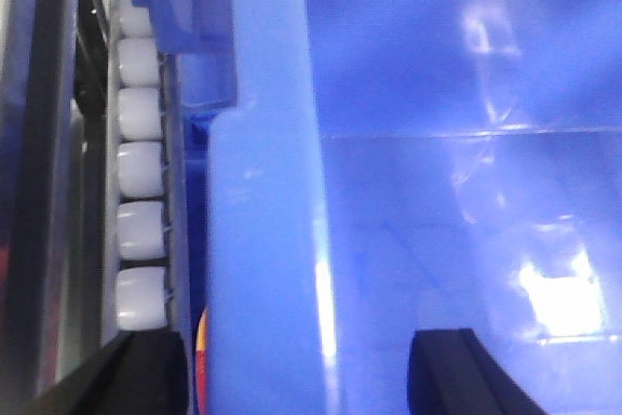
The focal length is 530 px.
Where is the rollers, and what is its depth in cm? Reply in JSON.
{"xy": [140, 169], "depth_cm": 29.1}
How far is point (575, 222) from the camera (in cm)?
29.3
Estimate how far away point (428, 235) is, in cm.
28.4
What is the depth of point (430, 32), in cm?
23.1
